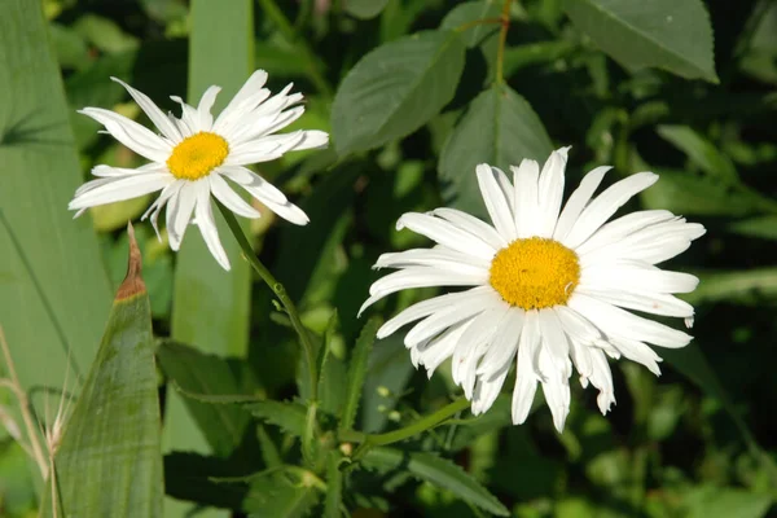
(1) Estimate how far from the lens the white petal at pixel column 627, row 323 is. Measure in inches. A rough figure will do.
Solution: roughly 13 in
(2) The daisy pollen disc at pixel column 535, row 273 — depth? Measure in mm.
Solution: roughly 329 mm
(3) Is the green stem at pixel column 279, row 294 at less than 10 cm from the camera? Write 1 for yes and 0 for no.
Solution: 0
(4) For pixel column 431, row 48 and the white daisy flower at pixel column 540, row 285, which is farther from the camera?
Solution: pixel column 431, row 48
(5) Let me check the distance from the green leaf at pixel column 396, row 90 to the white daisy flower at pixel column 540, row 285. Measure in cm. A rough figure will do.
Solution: roughly 9 cm
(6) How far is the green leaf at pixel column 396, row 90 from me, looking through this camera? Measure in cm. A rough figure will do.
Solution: roughly 38 cm
